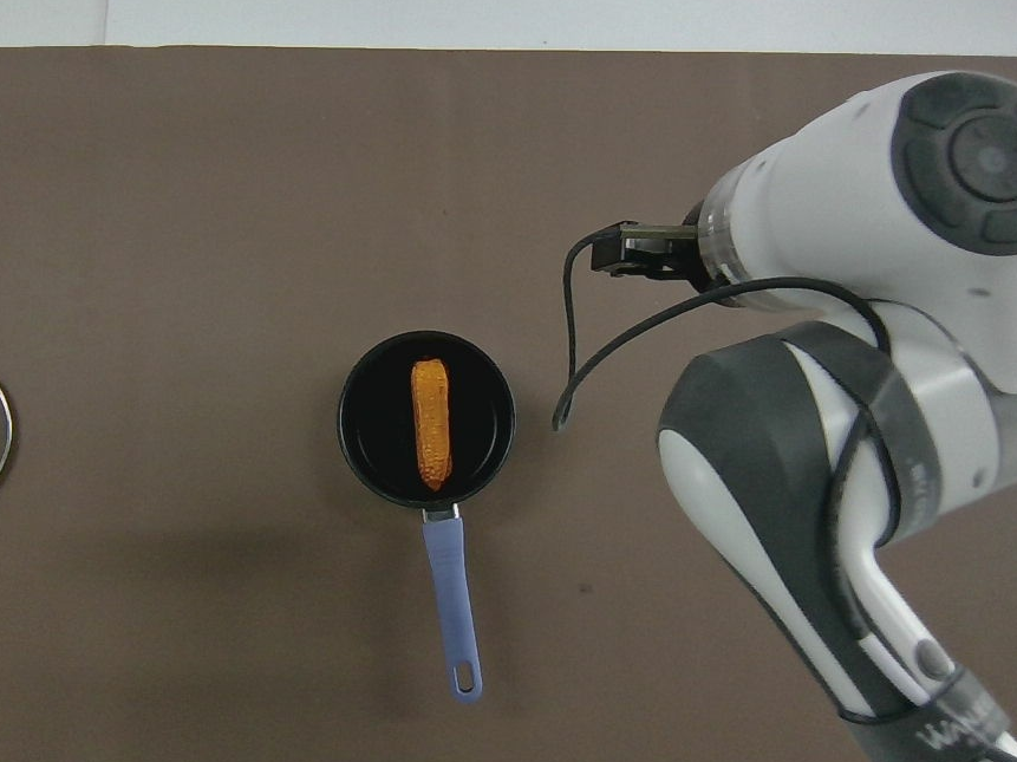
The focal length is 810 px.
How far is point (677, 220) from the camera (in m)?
0.903
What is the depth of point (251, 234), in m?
0.895
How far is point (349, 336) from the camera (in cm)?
88.7
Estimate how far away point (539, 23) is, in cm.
94.0
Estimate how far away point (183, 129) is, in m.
0.918
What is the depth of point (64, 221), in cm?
89.3
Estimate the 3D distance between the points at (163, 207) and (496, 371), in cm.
41.3
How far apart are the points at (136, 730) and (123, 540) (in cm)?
19.1
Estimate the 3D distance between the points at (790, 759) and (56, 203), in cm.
97.9
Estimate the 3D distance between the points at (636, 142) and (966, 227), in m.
0.671
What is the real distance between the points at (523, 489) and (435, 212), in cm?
32.1
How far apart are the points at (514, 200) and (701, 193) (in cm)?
21.1
